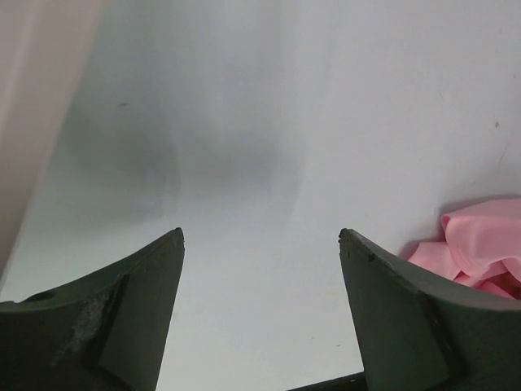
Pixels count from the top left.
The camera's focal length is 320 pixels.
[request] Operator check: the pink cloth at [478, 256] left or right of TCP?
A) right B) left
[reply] A
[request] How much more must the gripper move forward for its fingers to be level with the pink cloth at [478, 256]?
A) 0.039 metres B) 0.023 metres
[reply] A
